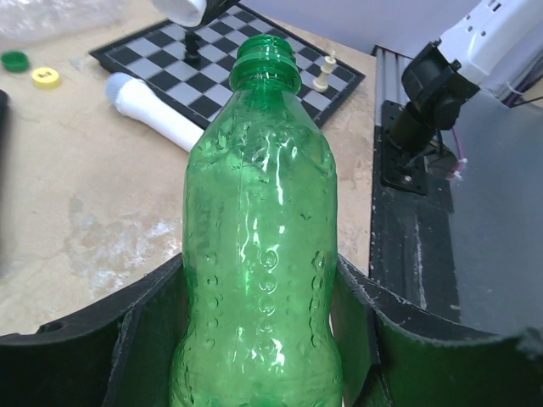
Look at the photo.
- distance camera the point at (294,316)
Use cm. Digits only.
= 10.0
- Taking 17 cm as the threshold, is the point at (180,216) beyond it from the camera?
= yes
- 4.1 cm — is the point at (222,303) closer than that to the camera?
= no
